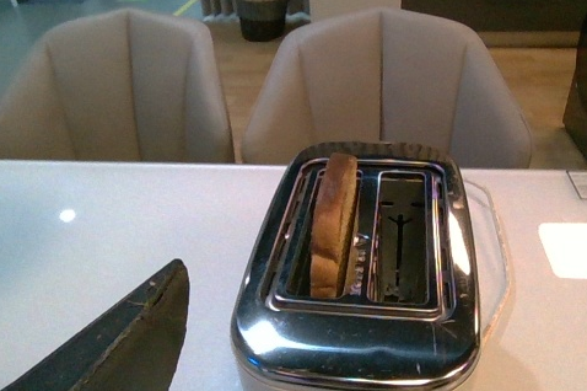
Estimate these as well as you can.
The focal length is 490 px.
The camera is separated from the toaster at <361, 337> by 26.9 centimetres.
To center the toaster at <361, 337> on the tool axis, the gripper moves 0.1 centimetres left and 14.5 centimetres down.
